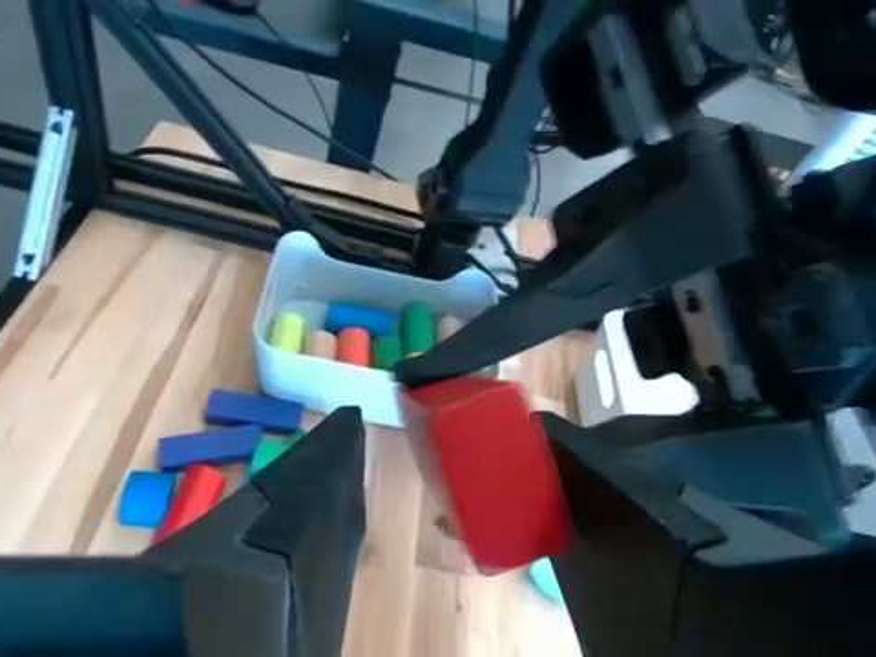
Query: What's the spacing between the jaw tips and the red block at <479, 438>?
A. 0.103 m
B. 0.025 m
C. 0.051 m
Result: B
